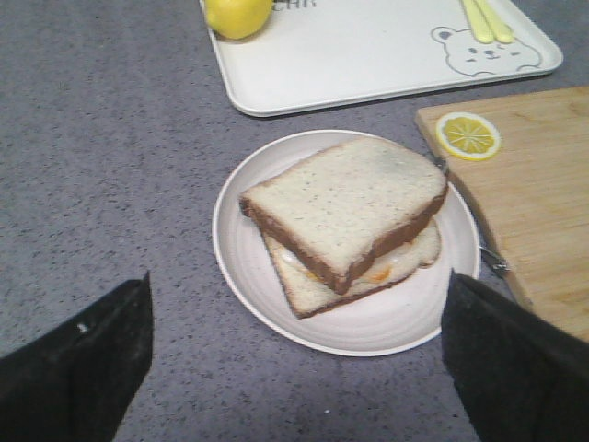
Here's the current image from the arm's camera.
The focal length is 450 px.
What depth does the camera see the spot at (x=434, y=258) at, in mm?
Roughly 340 mm from the viewpoint.
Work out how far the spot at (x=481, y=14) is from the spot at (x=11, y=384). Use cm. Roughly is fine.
Approximately 61 cm.
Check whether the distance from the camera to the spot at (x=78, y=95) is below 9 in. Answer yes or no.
no
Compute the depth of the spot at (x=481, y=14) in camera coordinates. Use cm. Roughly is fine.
About 55 cm from the camera.
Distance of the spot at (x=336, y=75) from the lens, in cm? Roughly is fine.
Close to 48 cm.
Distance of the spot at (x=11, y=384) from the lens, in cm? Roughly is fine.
Roughly 6 cm.
